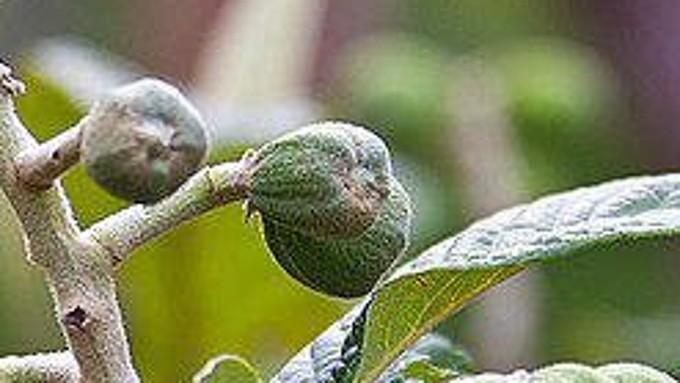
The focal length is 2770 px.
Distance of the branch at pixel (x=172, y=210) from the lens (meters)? 0.338 m.
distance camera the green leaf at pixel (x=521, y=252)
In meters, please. 0.359 m.
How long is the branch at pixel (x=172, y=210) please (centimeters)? 2.0 cm.
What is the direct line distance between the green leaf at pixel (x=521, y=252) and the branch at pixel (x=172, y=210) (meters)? 0.051 m.
